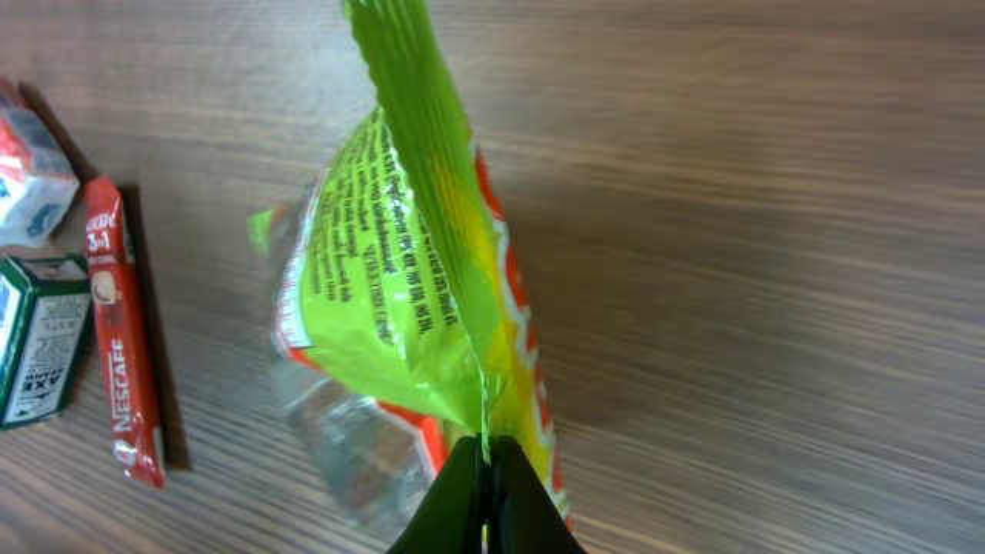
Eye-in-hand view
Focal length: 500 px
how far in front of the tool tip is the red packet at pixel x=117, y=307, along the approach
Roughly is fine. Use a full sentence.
Only counting the approach direction, the red packet at pixel x=117, y=307 is forward of the fingertip plane by 140 mm.
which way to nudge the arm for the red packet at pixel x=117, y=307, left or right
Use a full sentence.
The lateral correction needed for the red packet at pixel x=117, y=307 is to the left.
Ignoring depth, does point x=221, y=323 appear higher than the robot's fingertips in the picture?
Yes.
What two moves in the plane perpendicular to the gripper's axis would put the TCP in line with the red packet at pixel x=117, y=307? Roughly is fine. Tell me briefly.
Shift 181 mm left and 43 mm down.
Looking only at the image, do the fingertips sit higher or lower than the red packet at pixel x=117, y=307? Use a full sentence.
The fingertips are lower in the image.
